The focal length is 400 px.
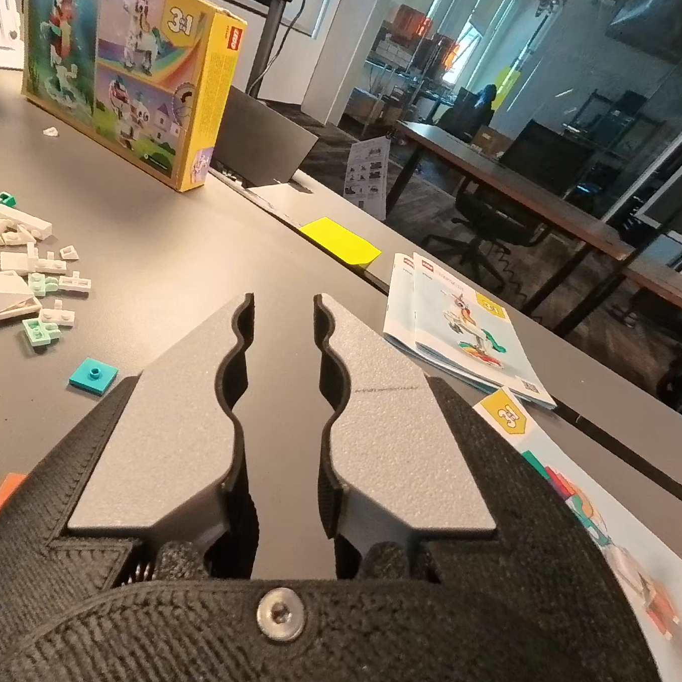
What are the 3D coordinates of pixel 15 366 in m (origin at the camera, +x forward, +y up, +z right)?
(0.165, -0.012, -0.148)

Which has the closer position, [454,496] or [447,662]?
[447,662]

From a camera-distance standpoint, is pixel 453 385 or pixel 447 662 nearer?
pixel 447 662

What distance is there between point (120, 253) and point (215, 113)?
0.568 ft

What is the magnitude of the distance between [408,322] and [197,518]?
30.7cm

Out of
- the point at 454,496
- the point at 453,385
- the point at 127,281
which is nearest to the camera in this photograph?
the point at 454,496

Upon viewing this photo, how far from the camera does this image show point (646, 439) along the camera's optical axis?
405 millimetres

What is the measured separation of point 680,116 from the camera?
191.66 inches

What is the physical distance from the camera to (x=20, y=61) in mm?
409

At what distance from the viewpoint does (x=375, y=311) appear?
356 millimetres

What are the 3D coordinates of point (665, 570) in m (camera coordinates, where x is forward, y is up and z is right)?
(0.274, -0.136, 0.190)

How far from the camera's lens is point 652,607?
243 millimetres

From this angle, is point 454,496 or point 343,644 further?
point 454,496

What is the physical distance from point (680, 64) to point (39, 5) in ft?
20.723

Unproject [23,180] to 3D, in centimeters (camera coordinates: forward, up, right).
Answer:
(26.4, 11.8, -23.2)

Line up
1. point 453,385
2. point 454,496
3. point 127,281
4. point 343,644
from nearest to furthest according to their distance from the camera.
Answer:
point 343,644
point 454,496
point 127,281
point 453,385

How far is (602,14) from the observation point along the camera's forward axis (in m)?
4.752

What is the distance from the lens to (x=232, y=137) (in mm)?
486

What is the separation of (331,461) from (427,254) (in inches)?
18.97

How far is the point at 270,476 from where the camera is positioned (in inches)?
7.49

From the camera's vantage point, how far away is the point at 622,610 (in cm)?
6.0

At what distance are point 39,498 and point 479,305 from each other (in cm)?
45.2

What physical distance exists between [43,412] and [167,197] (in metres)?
0.244
